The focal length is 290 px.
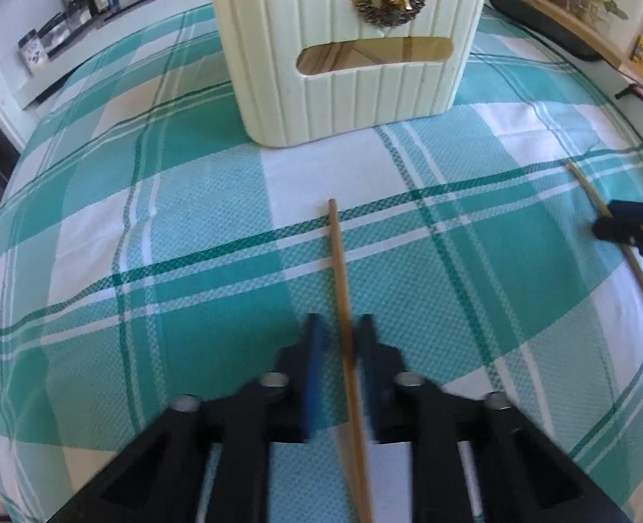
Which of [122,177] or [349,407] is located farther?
[122,177]

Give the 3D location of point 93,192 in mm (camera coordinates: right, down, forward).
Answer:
(-179, -51, 170)

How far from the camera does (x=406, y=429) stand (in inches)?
2.72

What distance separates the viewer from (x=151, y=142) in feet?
0.609

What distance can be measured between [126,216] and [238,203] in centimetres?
8.2

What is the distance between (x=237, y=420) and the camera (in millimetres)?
65

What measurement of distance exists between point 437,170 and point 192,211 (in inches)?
5.78

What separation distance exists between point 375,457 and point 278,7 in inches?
7.76

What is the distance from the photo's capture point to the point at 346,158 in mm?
165

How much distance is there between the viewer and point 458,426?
0.066m

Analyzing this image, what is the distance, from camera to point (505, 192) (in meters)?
0.152

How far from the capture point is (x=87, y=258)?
0.479ft

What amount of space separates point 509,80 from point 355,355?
30.5 centimetres

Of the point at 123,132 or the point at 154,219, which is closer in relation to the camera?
the point at 154,219

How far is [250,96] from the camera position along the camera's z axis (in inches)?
5.38

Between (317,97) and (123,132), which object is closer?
(317,97)

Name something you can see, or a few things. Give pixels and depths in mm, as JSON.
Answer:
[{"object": "cream ribbed holder", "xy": [340, 95], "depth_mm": 145}, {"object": "tablecloth", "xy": [152, 221], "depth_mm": 154}]

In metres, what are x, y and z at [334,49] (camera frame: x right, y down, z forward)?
(0.005, -0.106, 0.116)
